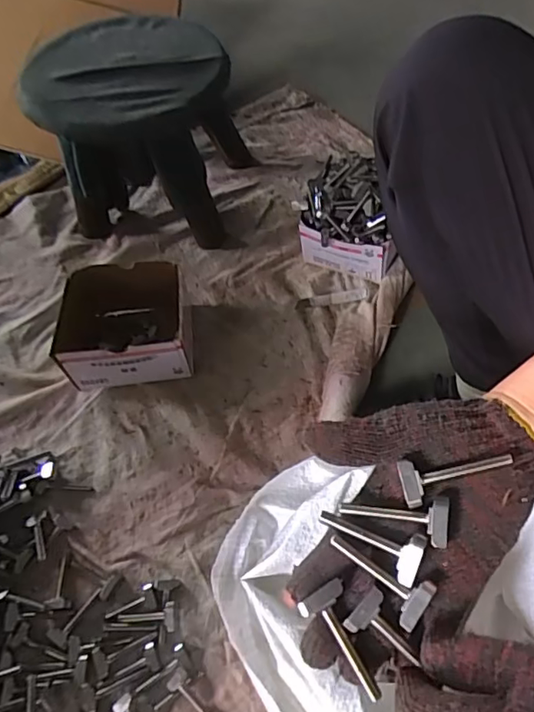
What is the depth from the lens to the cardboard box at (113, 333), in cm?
70.2
